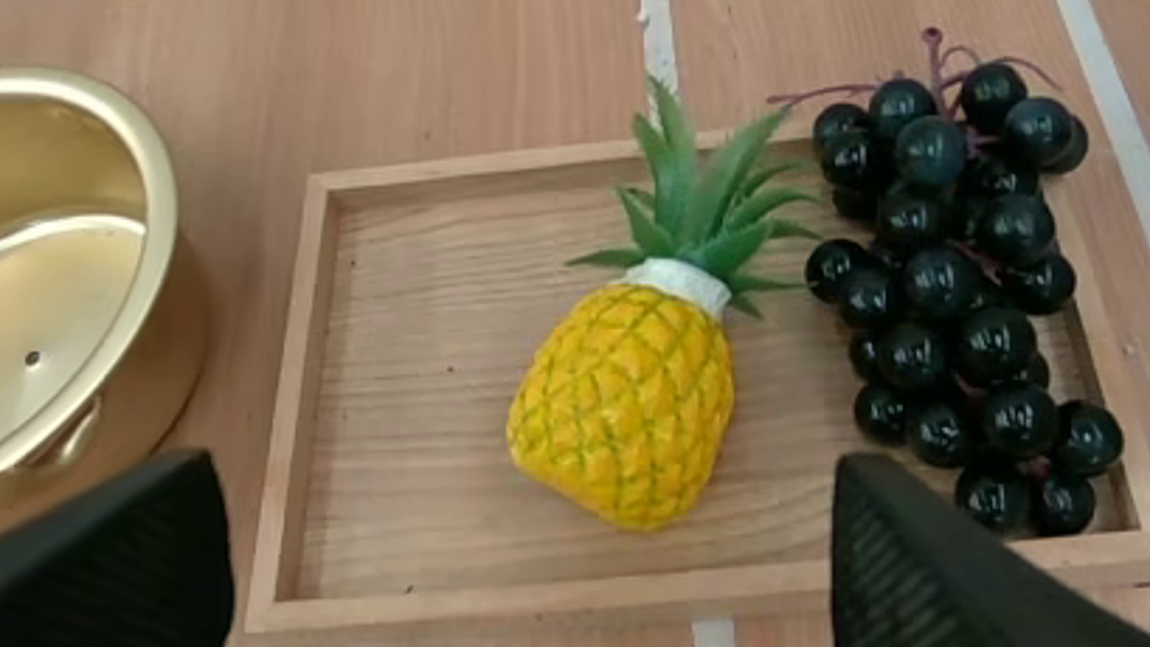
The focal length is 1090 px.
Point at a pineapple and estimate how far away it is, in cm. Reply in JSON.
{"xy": [622, 406], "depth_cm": 28.9}
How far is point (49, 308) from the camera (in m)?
0.402
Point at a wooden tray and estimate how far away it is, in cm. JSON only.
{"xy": [403, 524], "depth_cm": 33.8}
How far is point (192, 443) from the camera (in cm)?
37.0
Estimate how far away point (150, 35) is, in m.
0.482
